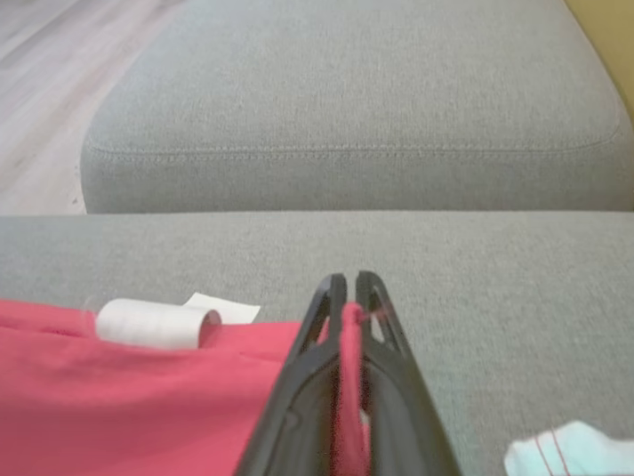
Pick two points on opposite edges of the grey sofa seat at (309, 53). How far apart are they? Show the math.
Actual span ≈ 49.3 cm
Opposite edges: (142, 54), (594, 52)
Span in pixels = √((594 − 142)² + (54 − 52)²) = 452 px
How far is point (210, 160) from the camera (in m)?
0.400
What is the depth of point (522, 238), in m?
0.263
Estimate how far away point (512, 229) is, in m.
0.271
